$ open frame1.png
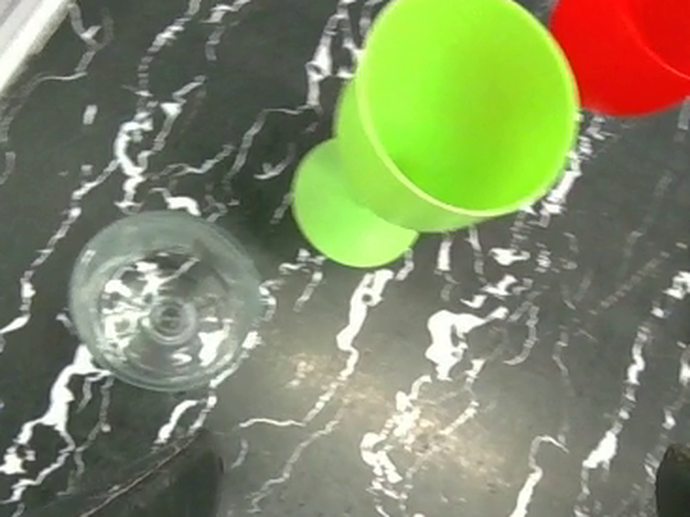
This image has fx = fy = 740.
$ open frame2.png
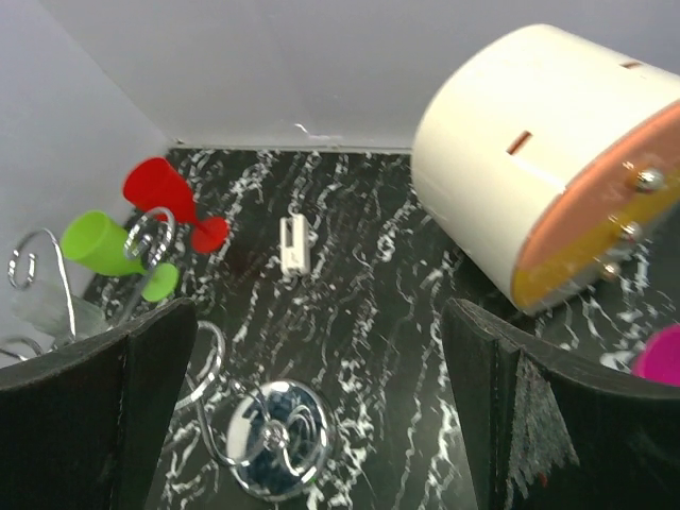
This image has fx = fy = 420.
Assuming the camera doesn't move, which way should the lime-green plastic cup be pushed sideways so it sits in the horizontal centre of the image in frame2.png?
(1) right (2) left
(1)
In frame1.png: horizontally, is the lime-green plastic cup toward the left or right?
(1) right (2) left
(1)
